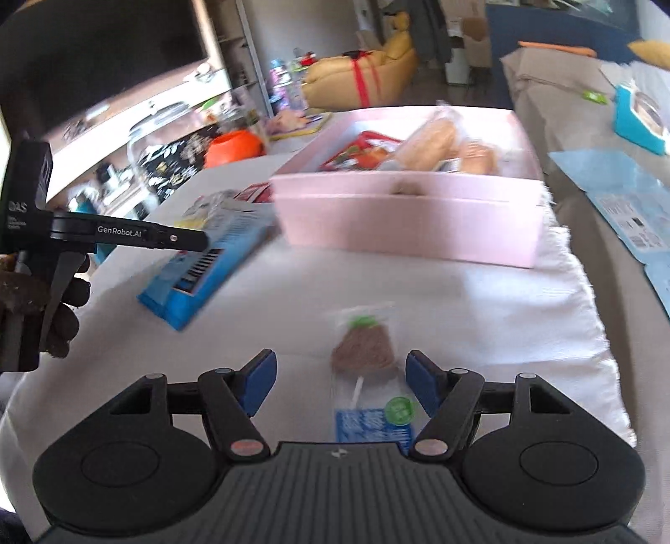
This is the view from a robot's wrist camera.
What's the distance to the point at (557, 245) from the camera position? (Unit: centimetres) Roughly is fine. Number only.
20
For this image, is the blue packet seen at (210, 260) less than 10 cm away from the camera? Reply YES or NO. Answer None if you can't see it.
NO
Is the pink box seen at (411, 222) nearer to the camera than the point at (482, 77), or the other way round? Answer None if you can't see it.
pink box seen at (411, 222)
